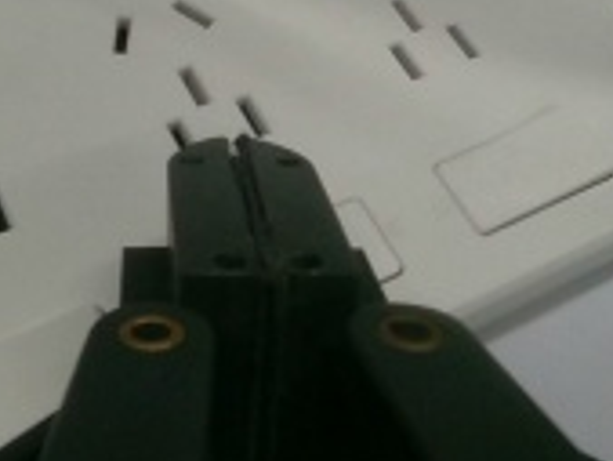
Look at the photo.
### How far from the camera would you say the surface at (x=103, y=19) is? A rough figure will do. Say it as you would aloud.
thirteen centimetres

### How far from the camera would you say the surface at (x=121, y=78) is? A rough figure will do. Say it as you would aloud.
thirteen centimetres

### How far from the camera would you say the surface at (x=186, y=70) is? A rough figure will do. Say it as you would aloud.
thirteen centimetres

### How far from the camera would you say the surface at (x=491, y=27) is? A rough figure will do. Say it as you would aloud.
fifteen centimetres

### How far from the camera would you say the surface at (x=9, y=335) is? A rough figure will do. Say it as you would aloud.
ten centimetres

